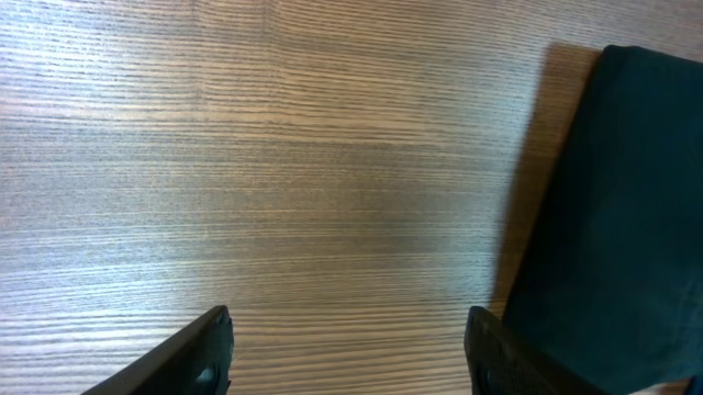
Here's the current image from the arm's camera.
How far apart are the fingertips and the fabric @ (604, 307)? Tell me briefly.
About 25.0 cm from the fabric @ (604, 307).
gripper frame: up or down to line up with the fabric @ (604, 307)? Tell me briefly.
Go down.
